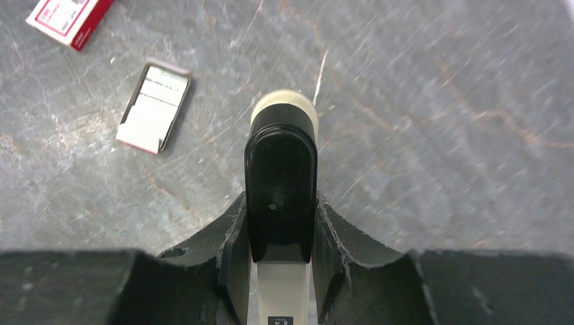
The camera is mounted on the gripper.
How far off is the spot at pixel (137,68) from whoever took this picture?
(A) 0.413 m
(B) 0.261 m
B

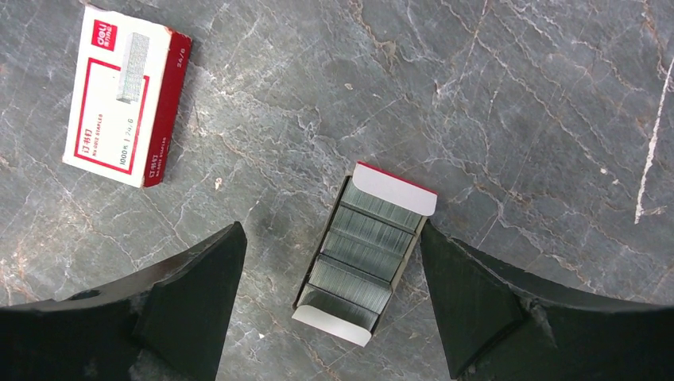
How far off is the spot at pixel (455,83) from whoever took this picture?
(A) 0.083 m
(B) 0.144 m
B

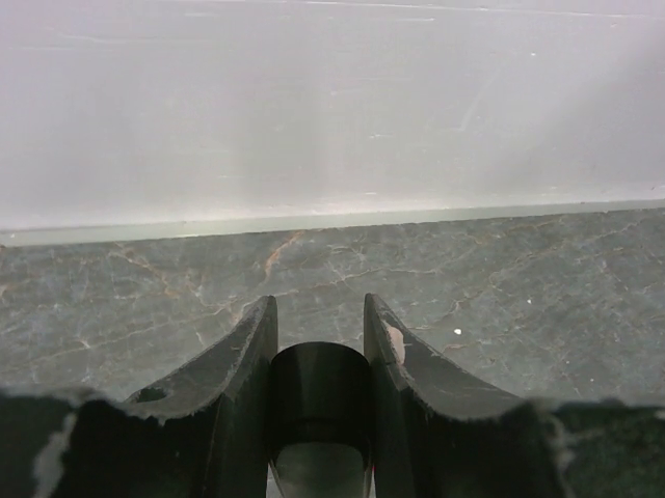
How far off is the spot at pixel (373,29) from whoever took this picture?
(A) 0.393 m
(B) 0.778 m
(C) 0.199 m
A

